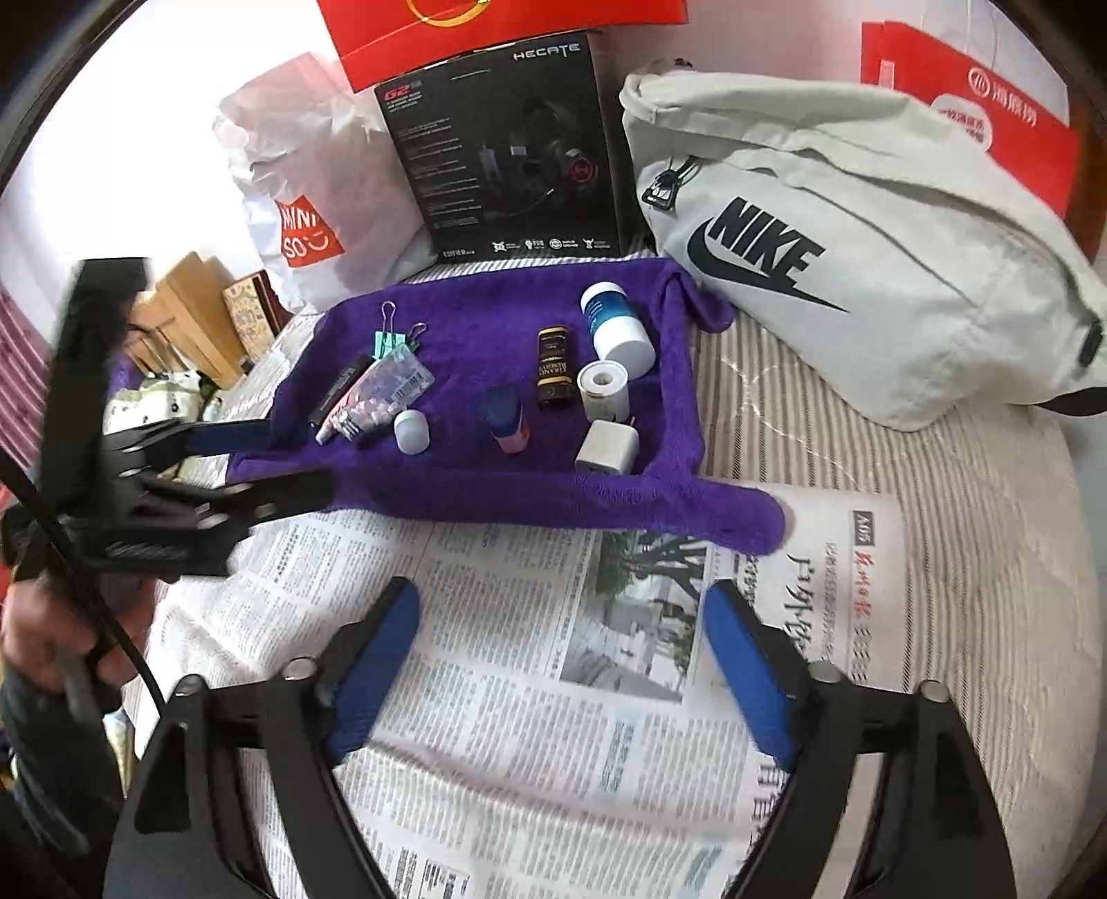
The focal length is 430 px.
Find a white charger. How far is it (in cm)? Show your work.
Position in the image: (609, 451)
Endpoints: (582, 445), (637, 454)
Apparent size = √((637 - 582)² + (454 - 445)²) = 56 px
Real size ≈ 3.0 cm
Distance = focal length × real size / apparent size = 430 × 3.0 / 56 = 23.0 cm
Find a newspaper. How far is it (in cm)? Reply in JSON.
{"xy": [559, 744], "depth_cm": 16.8}
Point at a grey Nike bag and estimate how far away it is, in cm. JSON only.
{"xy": [843, 214], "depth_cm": 17.3}
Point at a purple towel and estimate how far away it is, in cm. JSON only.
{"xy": [486, 319], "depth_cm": 34.7}
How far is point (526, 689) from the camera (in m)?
0.187
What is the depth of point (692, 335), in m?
0.300
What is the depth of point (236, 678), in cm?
19.2
